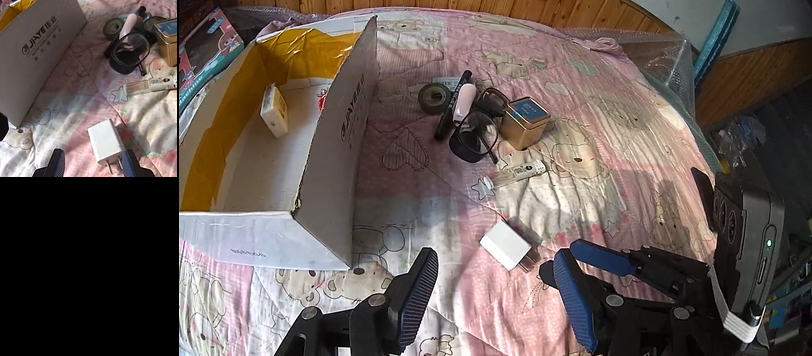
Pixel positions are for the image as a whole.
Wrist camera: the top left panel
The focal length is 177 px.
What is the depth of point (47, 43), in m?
0.301
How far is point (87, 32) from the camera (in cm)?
36.6
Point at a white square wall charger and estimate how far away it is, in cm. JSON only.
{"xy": [106, 145], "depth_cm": 17.9}
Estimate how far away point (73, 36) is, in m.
0.365
